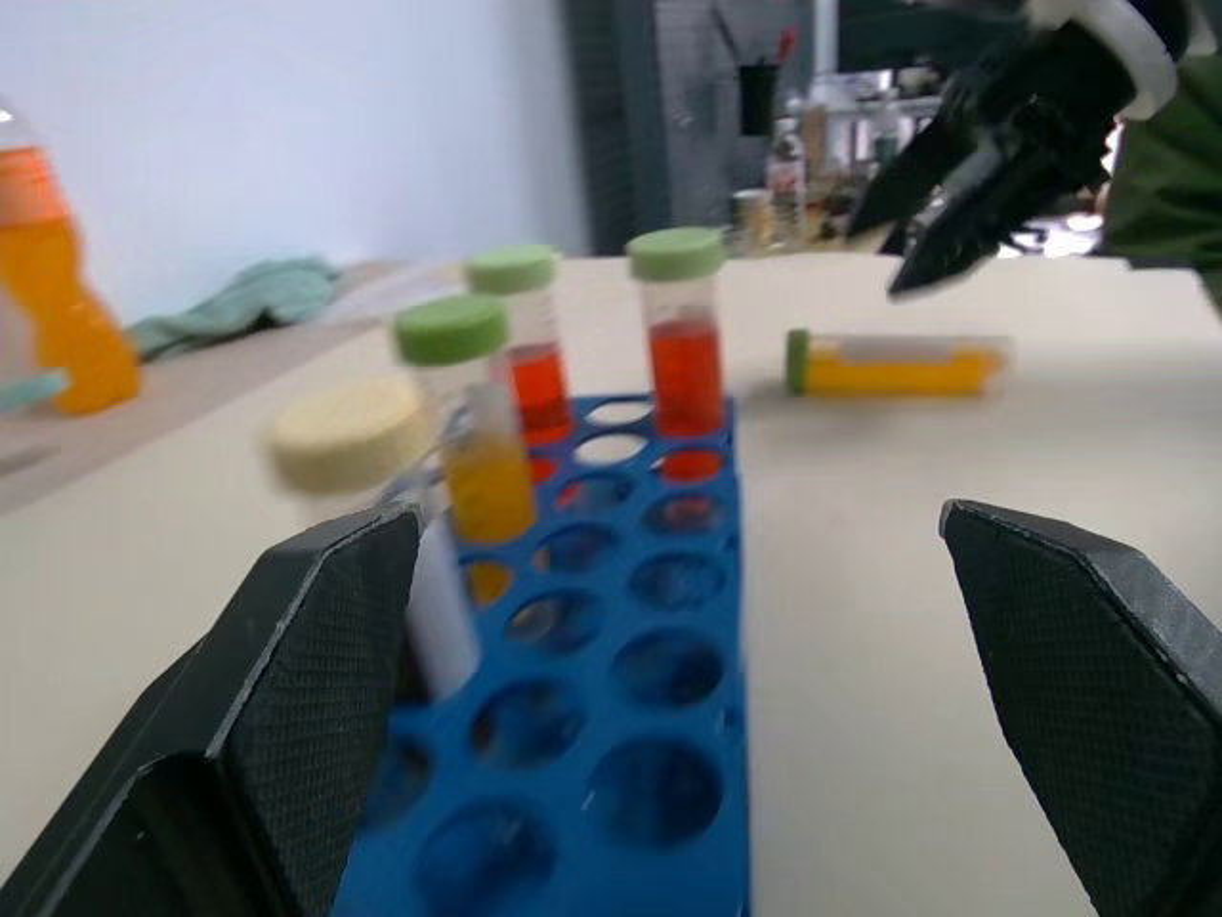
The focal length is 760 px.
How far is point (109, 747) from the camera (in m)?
0.057
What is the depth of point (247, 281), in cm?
71.4
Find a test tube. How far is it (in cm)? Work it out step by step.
Pixel: (520, 272)
Edge pixels: (510, 246), (526, 438)
Apparent size = sqrt((526 - 510)^2 + (438 - 246)^2) = 193 px
True size ≈ 7.6 cm
Distance from the camera = focal length * true size / apparent size = 760 * 7.6 / 193 = 29.9 cm
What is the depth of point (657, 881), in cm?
13.8
